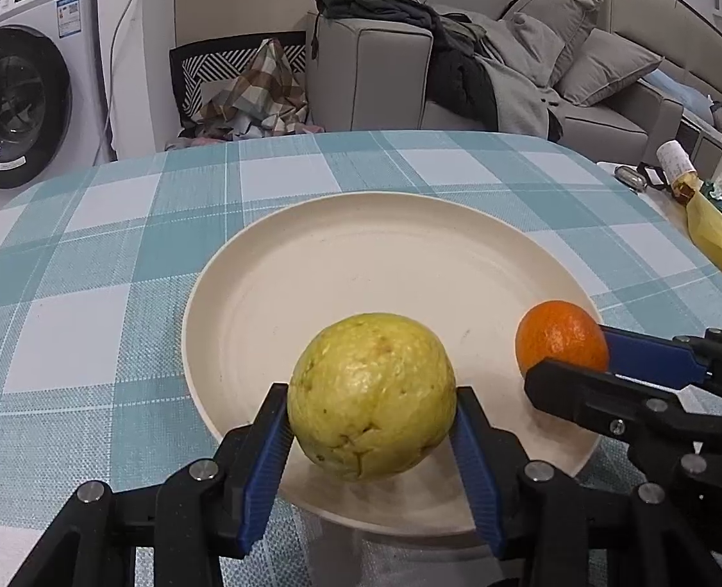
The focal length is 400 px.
<question>Using depth, how far is the point at (470, 433) from the yellow-green fruit near (372, 396)? [centimeters] Digits only.</question>
<answer>2.9</answer>
<question>Using depth, how far is the point at (275, 38) from the point at (644, 469)? [centimeters] Digits only.</question>
<answer>157.3</answer>
<question>Using depth, how far is the point at (414, 153) from the point at (380, 392)? [centimeters] Digits only.</question>
<answer>32.1</answer>
<question>Using depth, how far is the point at (113, 315) from the point at (168, 128)? [centimeters] Digits only.</question>
<answer>121.9</answer>
<question>Farther one, the point at (470, 433) or the point at (113, 315)?</question>
<answer>point at (113, 315)</answer>
<question>Say which is nearer to the lens: the point at (275, 38) or the yellow-green fruit near (372, 396).</question>
<answer>yellow-green fruit near (372, 396)</answer>
<question>Quick one: depth of the point at (644, 469)? [centimeters] Digits only.</question>
<answer>7.8</answer>
